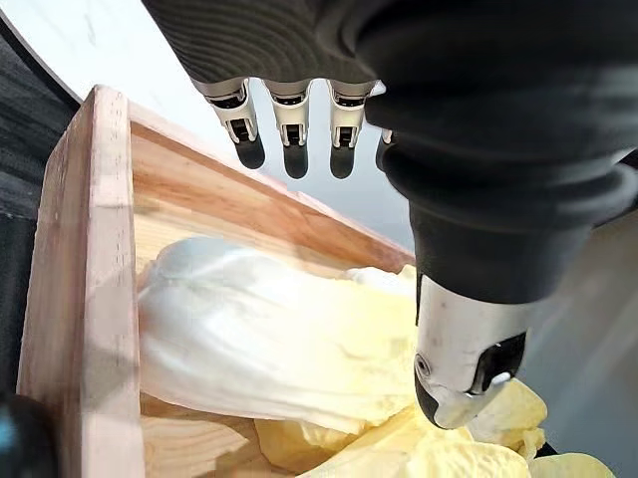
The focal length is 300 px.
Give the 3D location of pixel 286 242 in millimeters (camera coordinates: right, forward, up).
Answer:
(-44, 327, 5)

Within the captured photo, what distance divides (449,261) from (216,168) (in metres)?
0.198

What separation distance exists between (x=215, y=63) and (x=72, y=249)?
0.092 meters

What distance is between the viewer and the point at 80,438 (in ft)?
0.276

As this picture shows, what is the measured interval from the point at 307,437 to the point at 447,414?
8.9 centimetres

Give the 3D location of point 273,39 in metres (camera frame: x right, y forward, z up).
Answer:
(-0.013, 0.074, 0.051)

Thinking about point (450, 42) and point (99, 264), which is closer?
point (450, 42)

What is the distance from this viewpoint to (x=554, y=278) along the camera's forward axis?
0.069 metres

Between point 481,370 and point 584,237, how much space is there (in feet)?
0.150

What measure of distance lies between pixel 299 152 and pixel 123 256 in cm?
10.5

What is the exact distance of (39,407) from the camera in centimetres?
9.9

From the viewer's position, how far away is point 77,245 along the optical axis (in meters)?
0.116

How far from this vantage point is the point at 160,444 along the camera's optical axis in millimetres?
147

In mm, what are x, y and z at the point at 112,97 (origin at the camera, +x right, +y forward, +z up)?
(-115, 161, 80)

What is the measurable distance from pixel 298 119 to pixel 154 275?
4.04 inches

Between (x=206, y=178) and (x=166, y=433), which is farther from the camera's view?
(x=206, y=178)

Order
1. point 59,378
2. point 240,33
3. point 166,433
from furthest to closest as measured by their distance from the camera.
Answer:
point 166,433
point 59,378
point 240,33

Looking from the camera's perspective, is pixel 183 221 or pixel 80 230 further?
pixel 183 221

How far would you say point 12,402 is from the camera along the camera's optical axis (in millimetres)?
91

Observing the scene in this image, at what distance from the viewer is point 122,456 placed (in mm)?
88

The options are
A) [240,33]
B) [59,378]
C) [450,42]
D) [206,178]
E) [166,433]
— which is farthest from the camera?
[206,178]

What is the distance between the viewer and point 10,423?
0.277 ft

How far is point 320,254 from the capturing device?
36.6 cm
